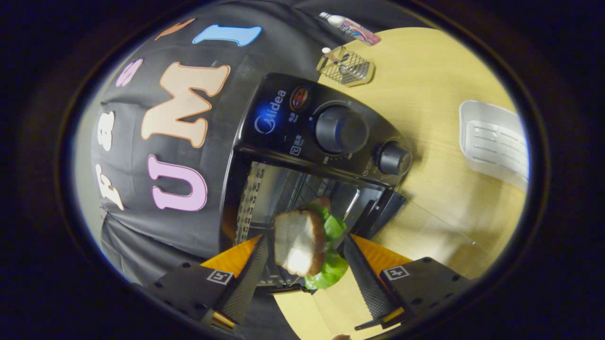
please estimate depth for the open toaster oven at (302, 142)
Maybe 95 mm.
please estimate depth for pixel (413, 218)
Maybe 152 mm.
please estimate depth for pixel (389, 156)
Maybe 124 mm.
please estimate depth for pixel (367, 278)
Maybe 71 mm.
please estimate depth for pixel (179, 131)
Maybe 415 mm.
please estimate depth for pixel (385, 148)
Maybe 128 mm.
